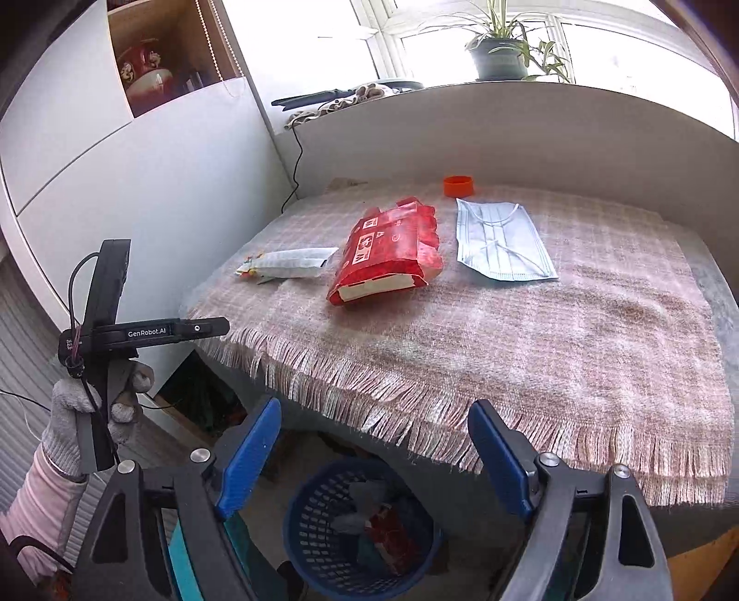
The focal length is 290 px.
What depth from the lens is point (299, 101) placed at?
51.0 centimetres

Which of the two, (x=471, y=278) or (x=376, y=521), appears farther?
(x=376, y=521)

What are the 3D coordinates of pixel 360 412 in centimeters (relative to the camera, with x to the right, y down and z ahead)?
(-0.8, 6.3, 18.5)

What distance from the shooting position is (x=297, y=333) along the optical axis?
25.3 centimetres

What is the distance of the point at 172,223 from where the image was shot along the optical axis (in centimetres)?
45.1

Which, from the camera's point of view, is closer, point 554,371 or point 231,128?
point 554,371

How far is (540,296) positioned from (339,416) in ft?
0.61

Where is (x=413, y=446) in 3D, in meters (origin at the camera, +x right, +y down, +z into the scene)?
(0.025, 0.077, 0.157)

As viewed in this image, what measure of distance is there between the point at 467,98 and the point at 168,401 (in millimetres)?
852

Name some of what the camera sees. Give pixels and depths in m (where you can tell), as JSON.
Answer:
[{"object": "orange bottle cap", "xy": [458, 185], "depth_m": 0.374}, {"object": "face mask", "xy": [501, 241], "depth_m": 0.267}, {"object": "blue trash basket", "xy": [360, 532], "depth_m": 0.435}, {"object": "tabletop", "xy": [707, 259]}]

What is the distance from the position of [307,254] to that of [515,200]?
0.968 ft

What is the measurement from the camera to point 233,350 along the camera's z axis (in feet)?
0.92

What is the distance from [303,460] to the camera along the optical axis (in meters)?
0.85

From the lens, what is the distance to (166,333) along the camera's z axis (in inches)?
7.16

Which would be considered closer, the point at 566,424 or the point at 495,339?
the point at 566,424

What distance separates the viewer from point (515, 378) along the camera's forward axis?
162 millimetres

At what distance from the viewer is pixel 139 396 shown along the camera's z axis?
44.3cm

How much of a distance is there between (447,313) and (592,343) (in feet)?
0.39
